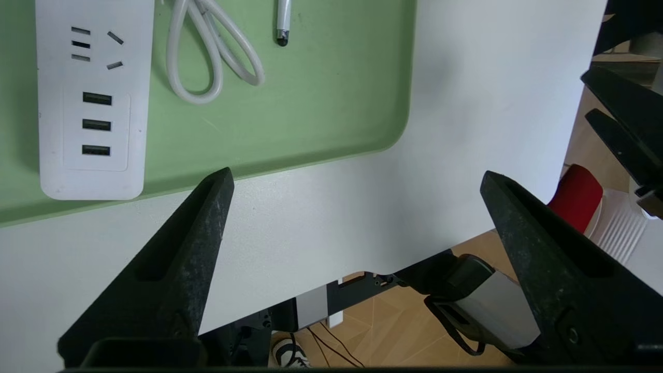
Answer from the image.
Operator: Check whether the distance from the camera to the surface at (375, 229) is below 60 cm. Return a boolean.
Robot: True
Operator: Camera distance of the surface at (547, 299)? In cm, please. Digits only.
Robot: 8
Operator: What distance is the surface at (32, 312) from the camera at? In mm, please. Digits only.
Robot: 218
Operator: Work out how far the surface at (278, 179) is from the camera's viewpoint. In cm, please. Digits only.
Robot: 29
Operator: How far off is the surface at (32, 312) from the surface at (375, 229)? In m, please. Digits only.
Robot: 0.29
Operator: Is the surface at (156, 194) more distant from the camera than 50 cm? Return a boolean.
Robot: False
